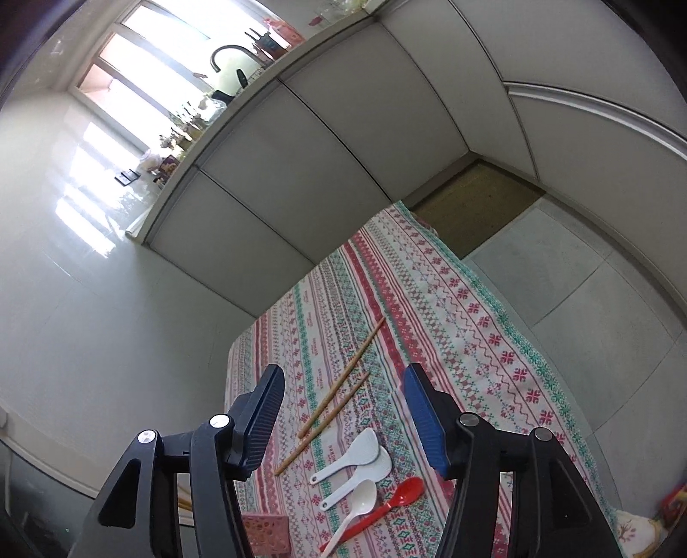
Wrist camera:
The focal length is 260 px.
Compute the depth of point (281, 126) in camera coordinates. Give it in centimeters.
71 cm
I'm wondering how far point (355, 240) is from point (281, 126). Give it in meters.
0.52 m
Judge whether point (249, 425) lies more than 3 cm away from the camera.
yes
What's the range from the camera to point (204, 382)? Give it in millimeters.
780 mm
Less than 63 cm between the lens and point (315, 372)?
yes
